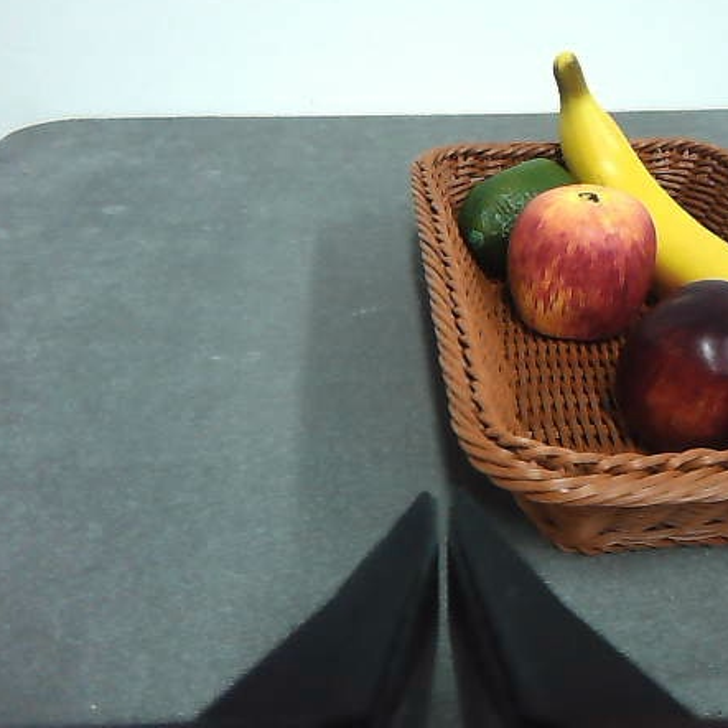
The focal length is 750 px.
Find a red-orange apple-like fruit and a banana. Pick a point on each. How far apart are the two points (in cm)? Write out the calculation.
Red-orange apple-like fruit: pixel (583, 238), depth ≈ 32.9 cm
Banana: pixel (598, 152), depth ≈ 41.0 cm
Offset in the image plane ≈ 6.2 cm
Depth offset = 41.0 - 32.9 = 8.1 cm
Distance = √(offset in the image plane² + depth offset²) = √(6.2² + 8.1²) = 10.2 cm
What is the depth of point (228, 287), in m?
0.427
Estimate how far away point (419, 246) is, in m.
0.476
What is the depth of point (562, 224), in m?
0.334
